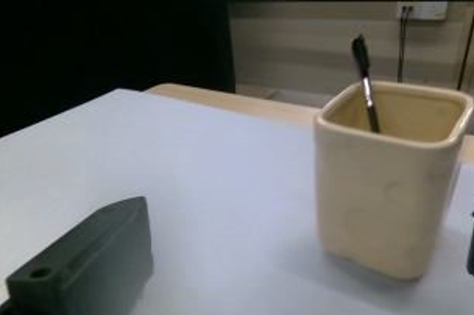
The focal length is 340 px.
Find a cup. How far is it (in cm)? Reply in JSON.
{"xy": [387, 170], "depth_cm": 18.3}
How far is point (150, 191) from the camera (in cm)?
34.9
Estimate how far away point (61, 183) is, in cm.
37.8
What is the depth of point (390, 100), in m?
0.24
